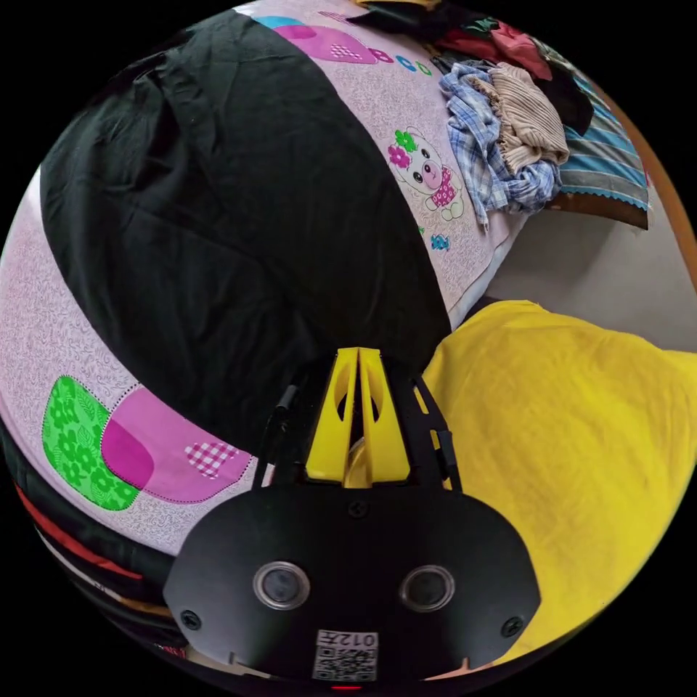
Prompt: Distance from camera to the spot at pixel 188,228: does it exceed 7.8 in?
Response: no

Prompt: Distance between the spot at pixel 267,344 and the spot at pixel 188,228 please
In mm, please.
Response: It's about 105 mm.

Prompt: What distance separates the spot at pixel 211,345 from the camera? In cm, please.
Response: Approximately 12.5 cm.

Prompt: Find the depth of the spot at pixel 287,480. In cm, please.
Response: 5.8 cm from the camera.

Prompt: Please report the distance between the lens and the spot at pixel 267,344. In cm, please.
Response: 14.8 cm, roughly.

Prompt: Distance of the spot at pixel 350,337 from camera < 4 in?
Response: no

